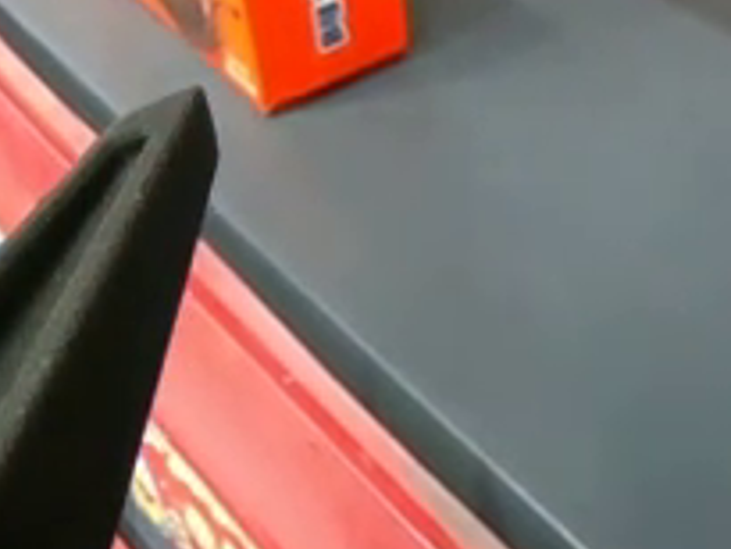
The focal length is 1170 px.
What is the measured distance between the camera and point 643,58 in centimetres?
28.8

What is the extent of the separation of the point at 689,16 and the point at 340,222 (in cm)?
11.4

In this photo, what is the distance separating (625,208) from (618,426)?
5.7cm

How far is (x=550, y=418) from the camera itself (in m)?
0.222

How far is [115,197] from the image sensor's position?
0.109 metres

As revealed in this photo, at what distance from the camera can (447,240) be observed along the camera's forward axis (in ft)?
0.833

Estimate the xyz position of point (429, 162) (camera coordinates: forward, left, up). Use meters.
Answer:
(0.270, -0.015, 0.026)

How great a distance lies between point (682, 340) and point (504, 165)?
61 mm

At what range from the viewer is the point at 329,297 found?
0.812 ft

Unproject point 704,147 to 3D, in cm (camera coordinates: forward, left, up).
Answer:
(26.4, -7.9, 2.9)

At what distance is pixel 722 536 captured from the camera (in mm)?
203

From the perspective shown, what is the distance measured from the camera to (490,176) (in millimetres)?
265

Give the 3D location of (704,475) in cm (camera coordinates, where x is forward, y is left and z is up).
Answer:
(21.1, -6.2, -3.7)

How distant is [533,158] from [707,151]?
0.041 metres

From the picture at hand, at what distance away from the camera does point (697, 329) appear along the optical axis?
233mm

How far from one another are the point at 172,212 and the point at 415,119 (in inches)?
6.70

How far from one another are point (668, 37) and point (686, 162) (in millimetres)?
47

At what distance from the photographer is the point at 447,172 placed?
0.876ft
